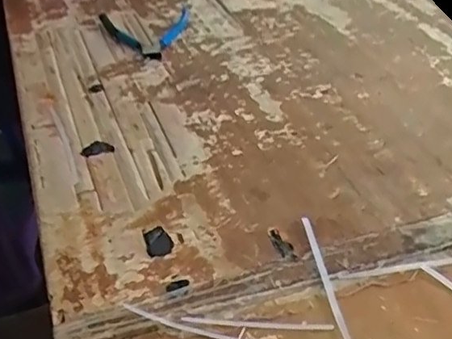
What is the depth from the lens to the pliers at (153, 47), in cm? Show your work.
Edges: (99, 19), (188, 12)
Actual size across the view ≈ 12.5 cm
Size in pixels = √((188 − 99)² + (19 − 12)²) = 89 px
Focal length ≈ 570 px
Distance from the camera = focal length × actual size ÷ size in pixels = 570 × 12.5 ÷ 89 = 80.1 cm
